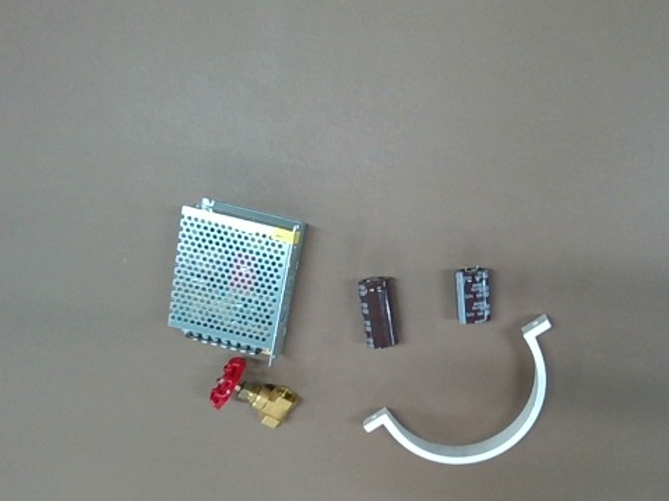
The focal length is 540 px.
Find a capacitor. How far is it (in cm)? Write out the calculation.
Position in the image: (376, 306)
Edges: (374, 276), (381, 347)
Apparent span = sqrt((381 - 374)^2 + (347 - 276)^2) = 71 px
Physical span ≈ 6.4 cm
Depth = focal length * physical span / apparent span = 540 * 6.4 / 71 = 48.7 cm
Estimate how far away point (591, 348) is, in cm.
50.7
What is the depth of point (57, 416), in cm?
55.5
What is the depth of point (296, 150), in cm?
47.9
